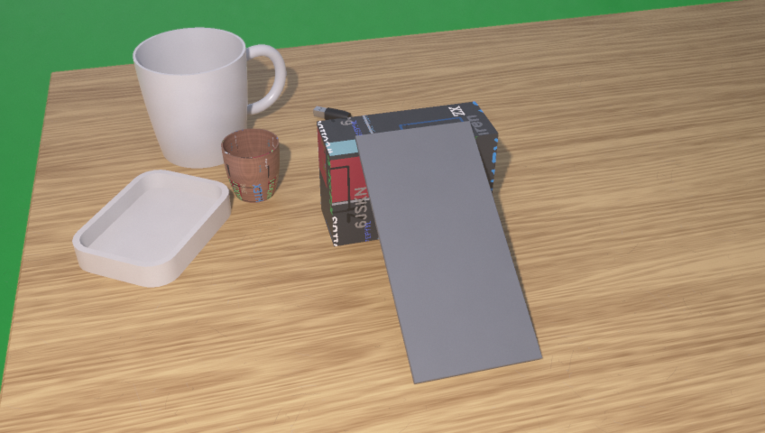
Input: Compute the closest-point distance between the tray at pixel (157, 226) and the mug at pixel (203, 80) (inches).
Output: roughly 1.2 inches
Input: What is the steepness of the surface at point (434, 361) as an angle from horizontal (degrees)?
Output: roughly 29 degrees
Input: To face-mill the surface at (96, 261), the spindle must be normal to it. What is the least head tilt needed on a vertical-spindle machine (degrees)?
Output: roughly 90 degrees
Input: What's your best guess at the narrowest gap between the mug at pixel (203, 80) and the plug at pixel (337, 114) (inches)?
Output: roughly 1.4 inches
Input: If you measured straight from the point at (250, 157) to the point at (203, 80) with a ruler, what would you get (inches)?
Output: roughly 2.9 inches
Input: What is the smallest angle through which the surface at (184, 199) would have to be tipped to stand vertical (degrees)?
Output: roughly 90 degrees
